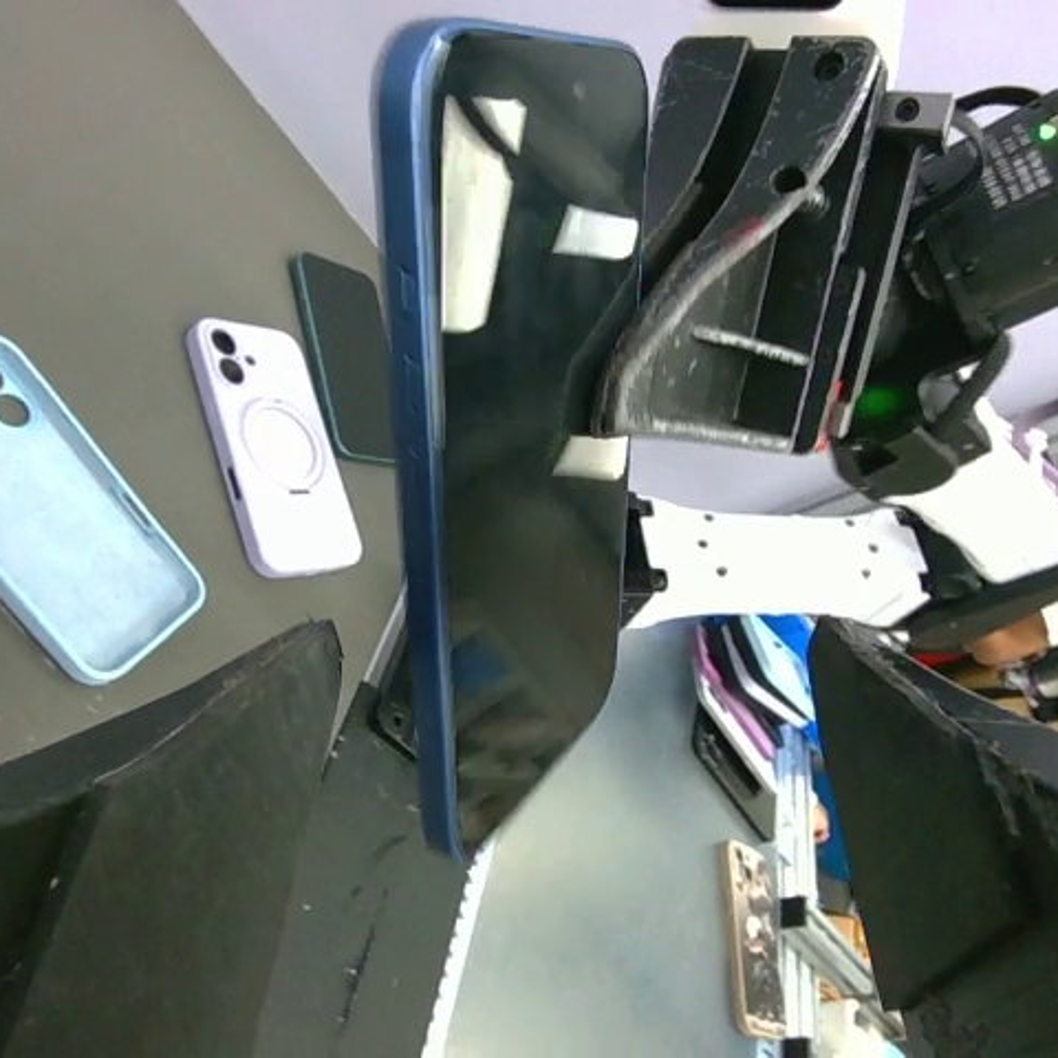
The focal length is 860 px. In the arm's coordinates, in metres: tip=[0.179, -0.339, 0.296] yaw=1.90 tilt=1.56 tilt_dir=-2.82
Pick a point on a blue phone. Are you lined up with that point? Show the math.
Blue phone: at (512, 131)
Going straight down, the gripper lands at: (505, 668)
Error right in the image ≈ -0.060 m
Error up in the image ≈ 0.041 m
Image right, in the arm's axes = (cos(yaw), sin(yaw)) = (cos(1.90), sin(1.90)) = (-0.323, 0.946)
Image up, in the arm's axes = (-sin(yaw), cos(yaw)) = (-0.946, -0.323)
Move = error right · image right + error up · image up = -0.060 · (-0.323, 0.946) + 0.041 · (-0.946, -0.323) = (-0.019, -0.070) m
Target = tip + move = (0.179, -0.339) + (-0.019, -0.070) = (0.160, -0.409) m
Distance to move = √((-0.019)² + (-0.070)²) = 0.073 m
Lined up (within 0.02 m)? 0.073 ≥ 0.02, so no
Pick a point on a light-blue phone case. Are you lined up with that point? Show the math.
Light-blue phone case: at (27, 497)
Going straight down, the gripper lands at: (505, 668)
Error right in the image ≈ -0.035 m
Error up in the image ≈ 0.162 m
Image right, in the arm's axes = (cos(yaw), sin(yaw)) = (cos(1.90), sin(1.90)) = (-0.323, 0.946)
Image up, in the arm's axes = (-sin(yaw), cos(yaw)) = (-0.946, -0.323)
Move = error right · image right + error up · image up = -0.035 · (-0.323, 0.946) + 0.162 · (-0.946, -0.323) = (-0.142, -0.085) m
Target = tip + move = (0.179, -0.339) + (-0.142, -0.085) = (0.037, -0.424) m
Distance to move = √((-0.142)² + (-0.085)²) = 0.165 m
Lined up (within 0.02 m)? 0.165 ≥ 0.02, so no
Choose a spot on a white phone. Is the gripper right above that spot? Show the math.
White phone: at (267, 424)
Going straight down, the gripper lands at: (505, 668)
Error right in the image ≈ 0.055 m (as if seen from straight overhead; perspective puts the point's pixel left of the landing spot)
Error up in the image ≈ 0.274 m
Image right, in the arm's axes = (cos(yaw), sin(yaw)) = (cos(1.90), sin(1.90)) = (-0.323, 0.946)
Image up, in the arm's axes = (-sin(yaw), cos(yaw)) = (-0.946, -0.323)
Move = error right · image right + error up · image up = 0.055 · (-0.323, 0.946) + 0.274 · (-0.946, -0.323) = (-0.277, -0.036) m
Target = tip + move = (0.179, -0.339) + (-0.277, -0.036) = (-0.098, -0.375) m
Distance to move = √((-0.277)² + (-0.036)²) = 0.279 m
Lined up (within 0.02 m)? 0.279 ≥ 0.02, so no
